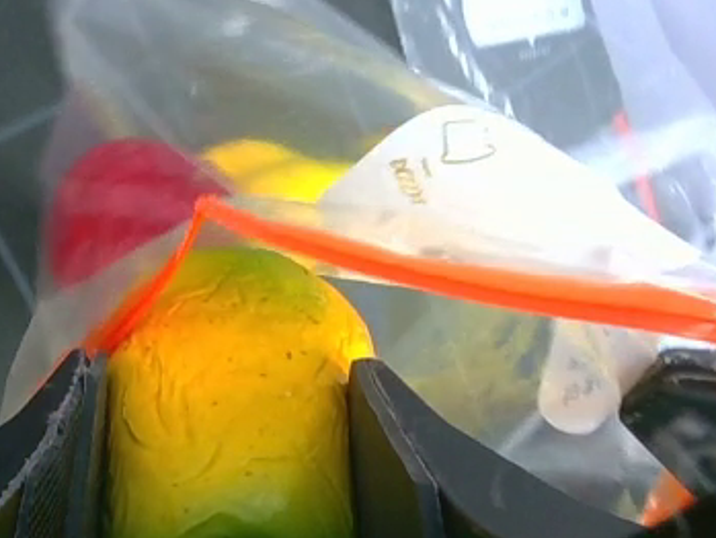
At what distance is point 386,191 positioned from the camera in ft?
0.536

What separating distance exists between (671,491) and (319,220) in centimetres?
8.5

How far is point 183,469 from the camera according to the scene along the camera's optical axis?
11.9 cm

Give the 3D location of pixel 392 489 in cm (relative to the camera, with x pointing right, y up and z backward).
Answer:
(0.4, -2.7, -10.1)

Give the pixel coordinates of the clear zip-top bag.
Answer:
(271, 70)

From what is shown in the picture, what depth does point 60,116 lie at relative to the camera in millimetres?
331

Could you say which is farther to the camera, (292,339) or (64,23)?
(64,23)

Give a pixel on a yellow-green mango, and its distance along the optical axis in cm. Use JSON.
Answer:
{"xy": [224, 500], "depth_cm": 11.7}

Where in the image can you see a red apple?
(117,204)

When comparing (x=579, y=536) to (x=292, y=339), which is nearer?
(x=579, y=536)

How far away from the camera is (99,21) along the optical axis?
1.127 feet

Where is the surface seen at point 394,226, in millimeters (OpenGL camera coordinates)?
(7, 8, -157)

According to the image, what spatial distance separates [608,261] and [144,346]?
8.5 centimetres

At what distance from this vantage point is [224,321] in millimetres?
139

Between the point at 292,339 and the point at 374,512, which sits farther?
the point at 292,339

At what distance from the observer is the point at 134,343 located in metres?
0.138

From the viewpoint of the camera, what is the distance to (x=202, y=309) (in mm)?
141

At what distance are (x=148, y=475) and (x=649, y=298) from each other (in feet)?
0.289

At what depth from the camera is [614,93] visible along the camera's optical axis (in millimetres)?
609

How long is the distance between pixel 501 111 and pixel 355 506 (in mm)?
430

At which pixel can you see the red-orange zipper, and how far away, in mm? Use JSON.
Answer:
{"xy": [456, 274], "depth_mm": 145}
